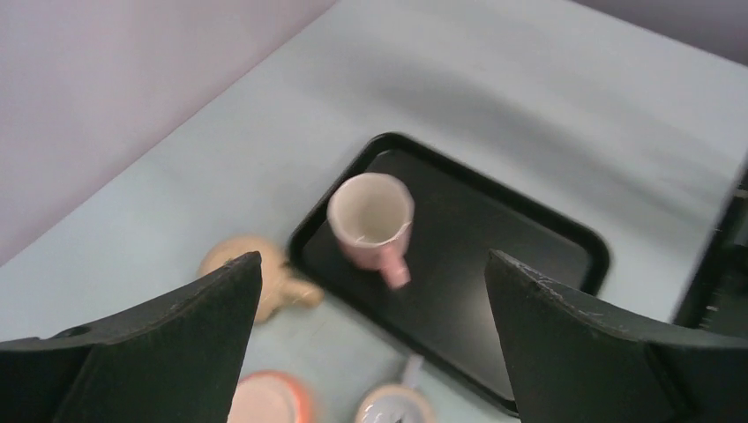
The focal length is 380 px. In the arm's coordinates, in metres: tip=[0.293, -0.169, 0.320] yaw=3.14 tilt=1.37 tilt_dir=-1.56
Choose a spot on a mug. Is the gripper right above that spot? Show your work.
Mug: pixel (370, 206)
Going straight down, the gripper lands at: (395, 362)
Gap right in the picture ≈ -0.022 m
Gap up in the picture ≈ 0.153 m
Picture right, in the arm's axes = (cos(yaw), sin(yaw)) = (cos(3.14), sin(3.14)) = (-1.000, 0.002)
Picture up, in the arm's axes = (-sin(yaw), cos(yaw)) = (-0.002, -1.000)
Move = gap right × picture right + gap up × picture up = -0.022 × (-1.000, 0.002) + 0.153 × (-0.002, -1.000) = (0.022, -0.153) m
New position = tip + move = (0.293, -0.169) + (0.022, -0.153) = (0.315, -0.322) m
Length of the move = √(0.022² + (-0.153)²) = 0.155 m
Lined up (within 0.02 m)? 0.155 ≥ 0.02, so no
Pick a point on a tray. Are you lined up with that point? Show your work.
Tray: pixel (474, 218)
Going straight down, the gripper lands at: (395, 362)
Gap right in the picture ≈ 0.108 m
Gap up in the picture ≈ 0.177 m
Picture right, in the arm's axes = (cos(yaw), sin(yaw)) = (cos(3.14), sin(3.14)) = (-1.000, 0.002)
Picture up, in the arm's axes = (-sin(yaw), cos(yaw)) = (-0.002, -1.000)
Move = gap right × picture right + gap up × picture up = 0.108 × (-1.000, 0.002) + 0.177 × (-0.002, -1.000) = (-0.108, -0.177) m
New position = tip + move = (0.293, -0.169) + (-0.108, -0.177) = (0.185, -0.346) m
Length of the move = √((-0.108)² + (-0.177)²) = 0.207 m
Lined up (within 0.02 m)? 0.207 ≥ 0.02, so no
